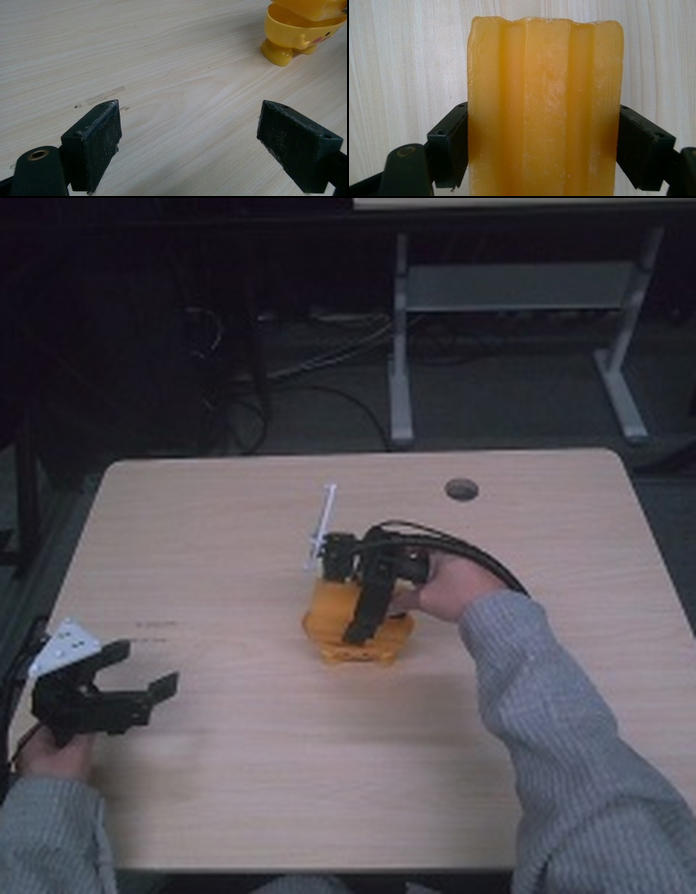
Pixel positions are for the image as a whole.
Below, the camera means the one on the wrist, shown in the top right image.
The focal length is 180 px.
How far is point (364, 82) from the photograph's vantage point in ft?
0.545

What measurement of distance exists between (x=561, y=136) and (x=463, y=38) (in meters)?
0.136

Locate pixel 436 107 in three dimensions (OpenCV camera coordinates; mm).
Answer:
(-81, 8, 168)

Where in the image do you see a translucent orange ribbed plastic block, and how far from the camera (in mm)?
(544, 106), 74 mm

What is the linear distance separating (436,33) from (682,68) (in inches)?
9.24

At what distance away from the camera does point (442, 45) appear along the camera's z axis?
0.544ft

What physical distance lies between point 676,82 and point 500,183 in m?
0.189

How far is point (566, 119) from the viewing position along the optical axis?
0.247 ft

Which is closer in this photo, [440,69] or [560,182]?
[560,182]

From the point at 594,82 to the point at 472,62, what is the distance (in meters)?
0.052

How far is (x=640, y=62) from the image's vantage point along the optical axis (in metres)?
0.167

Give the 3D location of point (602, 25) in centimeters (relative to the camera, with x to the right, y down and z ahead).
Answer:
(3.4, -3.0, 7.4)

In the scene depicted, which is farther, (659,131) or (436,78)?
(436,78)

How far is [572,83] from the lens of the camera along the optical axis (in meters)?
0.075

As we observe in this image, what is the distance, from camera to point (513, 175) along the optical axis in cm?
7.7

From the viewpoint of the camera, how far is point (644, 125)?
0.230 ft

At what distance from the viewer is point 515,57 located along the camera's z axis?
75 millimetres

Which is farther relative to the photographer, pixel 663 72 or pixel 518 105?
pixel 663 72
